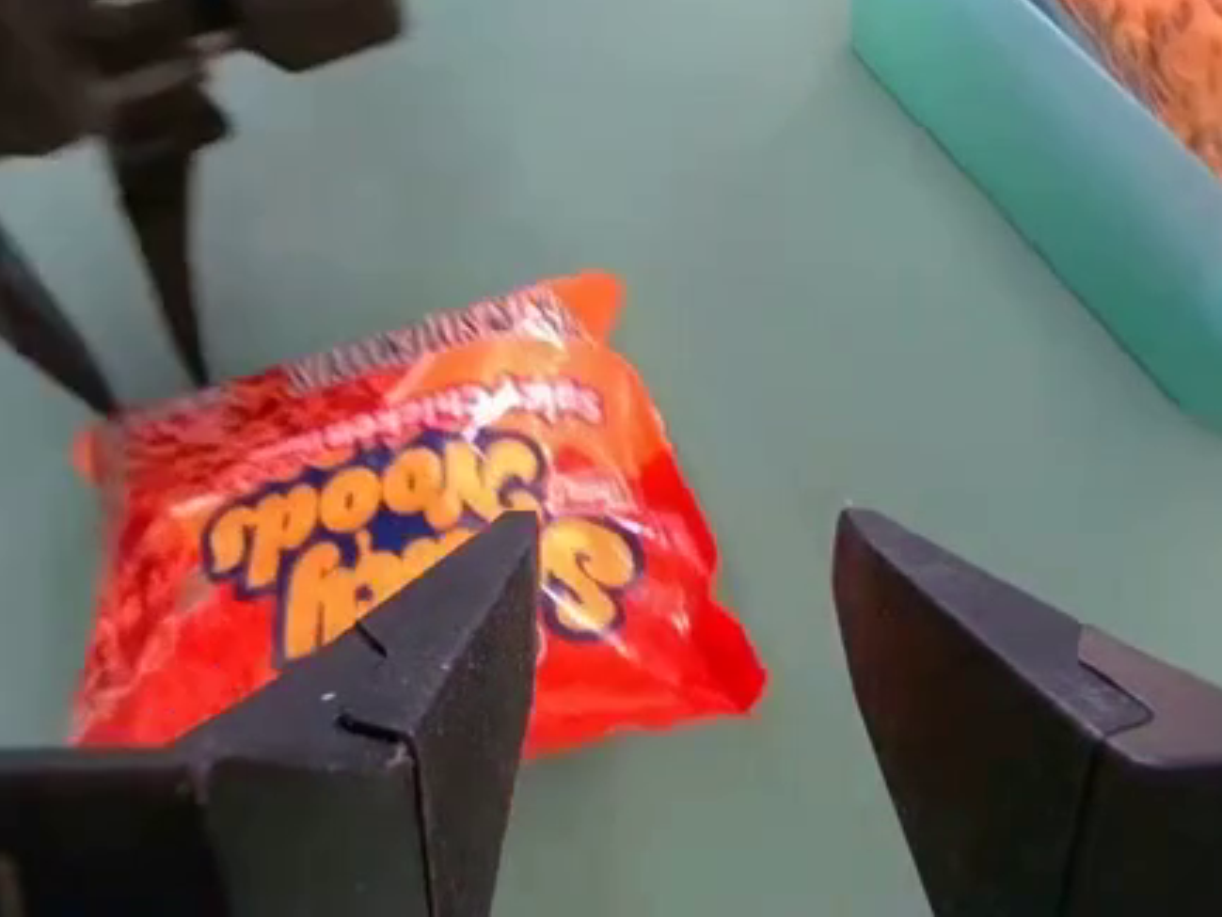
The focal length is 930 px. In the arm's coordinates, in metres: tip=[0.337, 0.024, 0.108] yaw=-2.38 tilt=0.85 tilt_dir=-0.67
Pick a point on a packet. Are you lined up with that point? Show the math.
Packet: pixel (388, 551)
Where the gripper would land if it went straight down: (750, 718)
Error right in the image: about -0.066 m
Error up in the image: about 0.025 m
Image right, in the arm's axes = (cos(yaw), sin(yaw)) = (cos(-2.38), sin(-2.38)) = (-0.724, -0.690)
Image up, in the arm's axes = (-sin(yaw), cos(yaw)) = (0.690, -0.724)
Move = error right * image right + error up * image up = -0.066 * (-0.724, -0.690) + 0.025 * (0.690, -0.724) = (0.065, 0.027) m
Goal = tip + move = (0.337, 0.024) + (0.065, 0.027) = (0.402, 0.051) m
Distance to move = sqrt(0.065^2 + 0.027^2) = 0.070 m
Lined up (within 0.02 m)? 0.070 >= 0.02, so no
